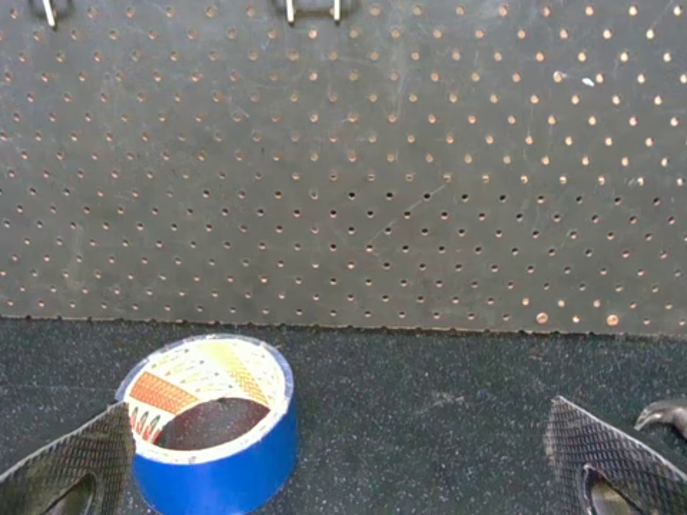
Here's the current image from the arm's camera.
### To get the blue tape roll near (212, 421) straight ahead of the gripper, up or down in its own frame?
down

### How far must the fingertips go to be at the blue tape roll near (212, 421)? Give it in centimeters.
21.2

